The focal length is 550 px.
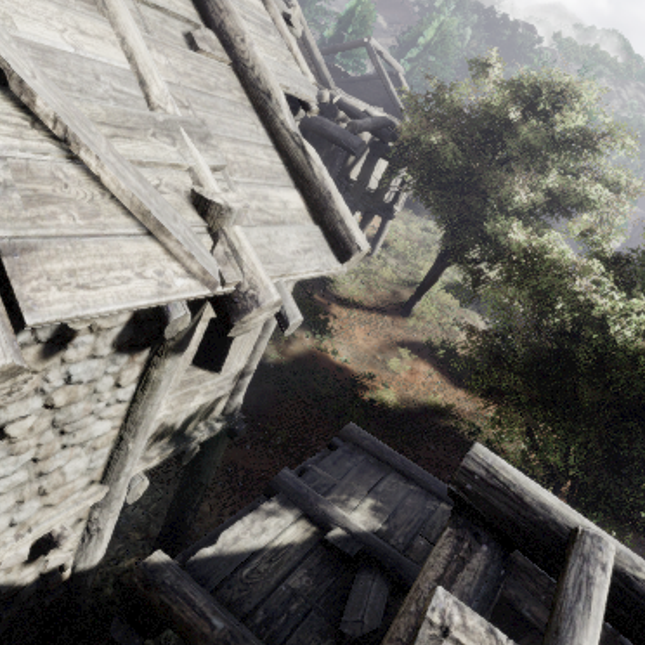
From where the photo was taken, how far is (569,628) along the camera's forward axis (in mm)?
3063

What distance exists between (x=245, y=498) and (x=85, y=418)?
7276 mm

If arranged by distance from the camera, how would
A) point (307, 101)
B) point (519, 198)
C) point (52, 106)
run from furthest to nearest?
point (519, 198)
point (307, 101)
point (52, 106)

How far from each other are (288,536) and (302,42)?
17559mm

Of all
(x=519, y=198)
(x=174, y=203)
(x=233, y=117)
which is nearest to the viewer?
(x=174, y=203)

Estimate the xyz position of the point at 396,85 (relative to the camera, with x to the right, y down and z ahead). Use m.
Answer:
(4.48, -14.37, 31.71)

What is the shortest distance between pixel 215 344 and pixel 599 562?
194 inches

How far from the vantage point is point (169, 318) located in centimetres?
422

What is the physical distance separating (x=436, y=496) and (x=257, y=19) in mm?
8294

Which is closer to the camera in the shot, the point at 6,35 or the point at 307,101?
the point at 6,35

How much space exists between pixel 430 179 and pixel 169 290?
14783 millimetres

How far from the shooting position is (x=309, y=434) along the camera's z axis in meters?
14.0

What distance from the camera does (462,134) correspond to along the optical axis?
1670 centimetres

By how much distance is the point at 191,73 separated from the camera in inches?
240

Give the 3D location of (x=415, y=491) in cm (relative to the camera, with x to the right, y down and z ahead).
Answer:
(145, 253, 909)

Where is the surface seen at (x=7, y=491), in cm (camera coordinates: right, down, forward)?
(-261, 135, 486)

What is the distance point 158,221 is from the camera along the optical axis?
14.1 ft

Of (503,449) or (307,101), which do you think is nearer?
(307,101)

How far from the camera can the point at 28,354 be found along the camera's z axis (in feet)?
13.7

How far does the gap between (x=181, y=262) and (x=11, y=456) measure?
2.06 meters

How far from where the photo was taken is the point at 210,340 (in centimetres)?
716

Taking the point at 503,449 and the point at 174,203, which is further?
the point at 503,449

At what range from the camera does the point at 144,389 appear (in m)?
5.61
